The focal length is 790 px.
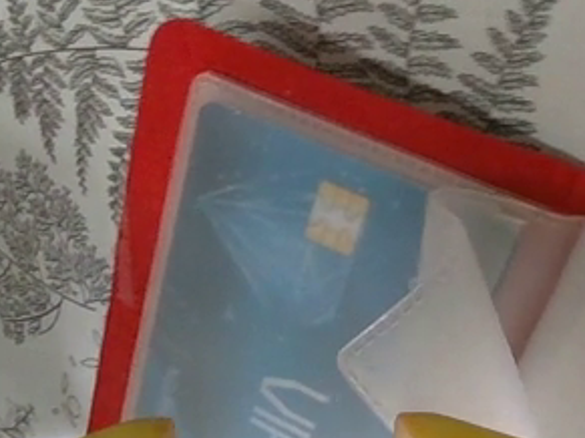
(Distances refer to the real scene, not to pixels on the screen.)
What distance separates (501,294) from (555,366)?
0.013m

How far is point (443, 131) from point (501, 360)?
3.6 centimetres

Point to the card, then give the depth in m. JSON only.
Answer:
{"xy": [254, 296], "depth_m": 0.141}

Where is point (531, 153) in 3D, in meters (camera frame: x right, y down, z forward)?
(0.034, -0.009, 0.113)

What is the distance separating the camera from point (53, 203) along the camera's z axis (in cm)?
19.9

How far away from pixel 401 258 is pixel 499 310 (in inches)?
0.66

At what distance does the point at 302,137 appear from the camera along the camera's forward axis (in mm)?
124

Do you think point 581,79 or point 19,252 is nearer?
point 581,79

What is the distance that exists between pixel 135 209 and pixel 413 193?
5.4 centimetres

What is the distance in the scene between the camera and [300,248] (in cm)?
13.3

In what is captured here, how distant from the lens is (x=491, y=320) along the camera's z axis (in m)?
0.120

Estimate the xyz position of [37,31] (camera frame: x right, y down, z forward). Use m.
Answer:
(-0.062, -0.045, 0.186)

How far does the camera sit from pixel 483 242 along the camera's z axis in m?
0.116

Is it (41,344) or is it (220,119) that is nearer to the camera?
(220,119)

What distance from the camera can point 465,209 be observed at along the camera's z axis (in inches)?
4.57

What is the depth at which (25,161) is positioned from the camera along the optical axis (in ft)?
0.662

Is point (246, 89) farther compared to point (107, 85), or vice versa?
point (107, 85)

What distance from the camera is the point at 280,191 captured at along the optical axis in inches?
5.11
